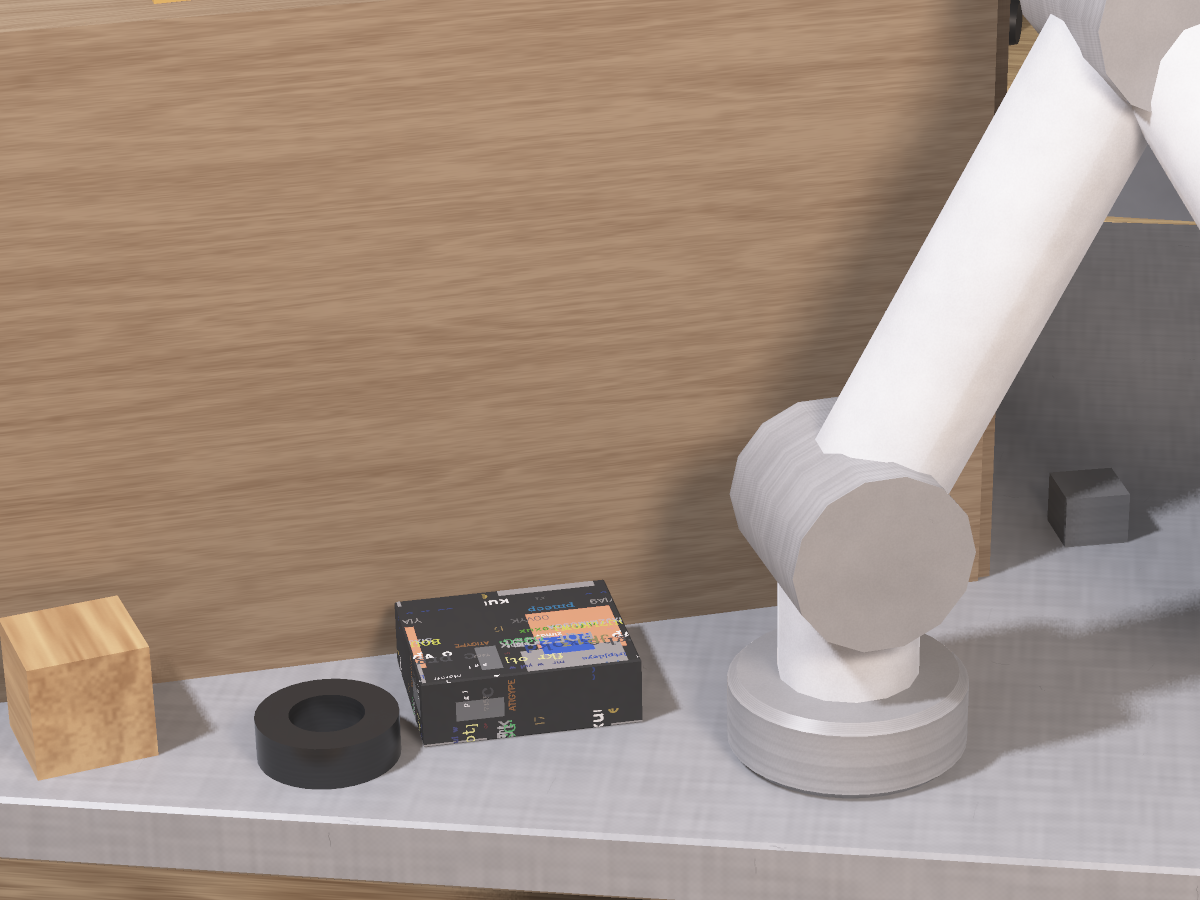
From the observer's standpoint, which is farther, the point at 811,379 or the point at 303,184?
the point at 811,379

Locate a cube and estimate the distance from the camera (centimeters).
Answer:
(78, 687), 130.1 centimeters

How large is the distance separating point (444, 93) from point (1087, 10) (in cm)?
27.5

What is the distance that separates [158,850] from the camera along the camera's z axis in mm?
1296

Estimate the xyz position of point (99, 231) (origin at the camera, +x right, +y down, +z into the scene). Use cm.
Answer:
(-20.5, -9.0, 129.7)

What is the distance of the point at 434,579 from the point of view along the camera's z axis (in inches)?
54.97

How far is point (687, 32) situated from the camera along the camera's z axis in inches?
52.01

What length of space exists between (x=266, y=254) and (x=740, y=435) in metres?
0.23

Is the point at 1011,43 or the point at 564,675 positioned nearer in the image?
the point at 564,675

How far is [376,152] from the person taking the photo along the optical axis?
1.31 metres

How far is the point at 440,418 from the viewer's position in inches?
53.77

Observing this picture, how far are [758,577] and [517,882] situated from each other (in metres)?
0.22

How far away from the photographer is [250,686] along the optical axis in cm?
138.1

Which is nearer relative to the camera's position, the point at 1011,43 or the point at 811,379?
the point at 811,379

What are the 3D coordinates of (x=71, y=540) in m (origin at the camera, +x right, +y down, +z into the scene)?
(-0.225, 0.039, 1.349)

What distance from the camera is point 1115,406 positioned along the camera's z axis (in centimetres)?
164.1

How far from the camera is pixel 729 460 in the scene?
4.614 feet

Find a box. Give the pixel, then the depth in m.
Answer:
(517, 663), 1.331 m

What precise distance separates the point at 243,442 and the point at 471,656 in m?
0.13
